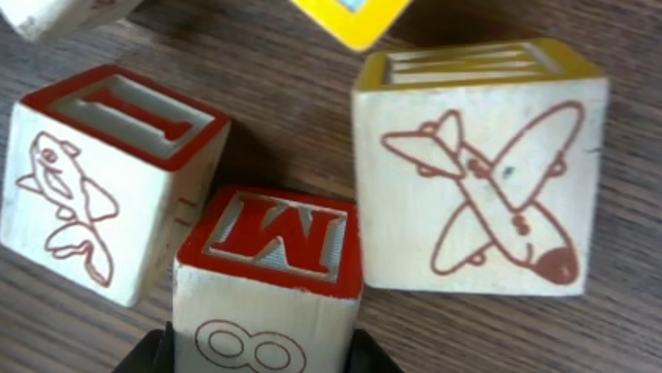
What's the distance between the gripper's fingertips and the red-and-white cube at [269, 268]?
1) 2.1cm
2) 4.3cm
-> 1) 2.1cm
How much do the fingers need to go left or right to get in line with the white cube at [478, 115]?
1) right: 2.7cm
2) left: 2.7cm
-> 1) right: 2.7cm
